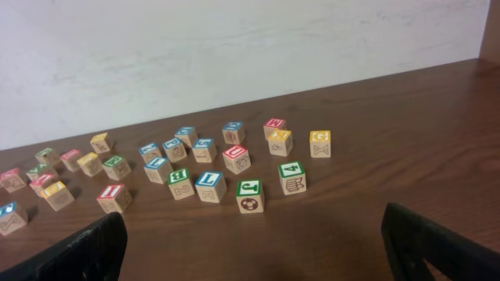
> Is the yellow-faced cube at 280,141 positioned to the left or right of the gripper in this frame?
Right.
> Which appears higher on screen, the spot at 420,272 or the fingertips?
The fingertips.
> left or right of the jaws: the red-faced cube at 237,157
Left.
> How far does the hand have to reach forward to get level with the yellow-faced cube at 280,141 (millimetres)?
About 289 mm.
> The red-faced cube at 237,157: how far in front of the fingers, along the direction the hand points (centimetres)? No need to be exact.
About 26 cm.
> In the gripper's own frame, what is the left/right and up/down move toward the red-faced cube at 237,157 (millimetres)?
18 mm to the left; 112 mm down.
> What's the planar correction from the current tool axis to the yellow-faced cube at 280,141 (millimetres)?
49 mm to the right; 97 mm down.
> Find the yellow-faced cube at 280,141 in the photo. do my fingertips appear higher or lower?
Lower.
